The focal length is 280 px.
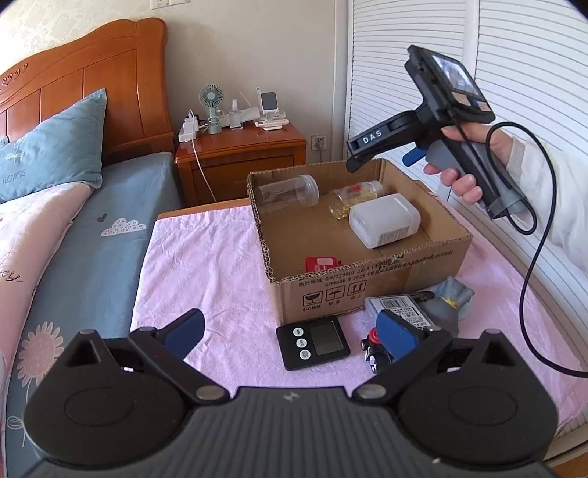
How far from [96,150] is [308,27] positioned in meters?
1.052

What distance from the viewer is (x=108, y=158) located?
911mm

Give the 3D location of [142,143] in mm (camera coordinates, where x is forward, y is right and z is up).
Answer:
(930, -597, 412)

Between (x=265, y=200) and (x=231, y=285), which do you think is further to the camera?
(x=265, y=200)

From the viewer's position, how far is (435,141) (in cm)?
24.8

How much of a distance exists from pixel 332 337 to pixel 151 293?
239mm

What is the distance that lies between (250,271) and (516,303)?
385 mm

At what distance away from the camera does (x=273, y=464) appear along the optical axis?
0.125 feet

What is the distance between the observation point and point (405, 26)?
63.9 centimetres

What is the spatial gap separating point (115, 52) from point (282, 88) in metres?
0.789

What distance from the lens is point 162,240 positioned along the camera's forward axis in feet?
1.363

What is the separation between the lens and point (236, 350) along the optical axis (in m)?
0.273

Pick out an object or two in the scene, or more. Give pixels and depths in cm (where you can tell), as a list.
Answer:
- pink cloth (206, 265): 37.1 cm
- clear empty jar (287, 193)
- grey figurine (450, 298): 25.2 cm
- open cardboard box (367, 290): 28.4 cm
- blue sheet (96, 235): 57.1 cm
- labelled box (400, 307)

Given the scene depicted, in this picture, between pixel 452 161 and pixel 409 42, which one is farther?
pixel 409 42

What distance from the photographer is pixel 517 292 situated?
0.298 metres

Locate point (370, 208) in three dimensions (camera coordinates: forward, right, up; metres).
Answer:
(0.360, 0.109, 0.051)

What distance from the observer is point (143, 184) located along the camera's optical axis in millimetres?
759

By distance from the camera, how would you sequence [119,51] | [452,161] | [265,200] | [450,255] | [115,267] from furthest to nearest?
[119,51]
[115,267]
[265,200]
[450,255]
[452,161]
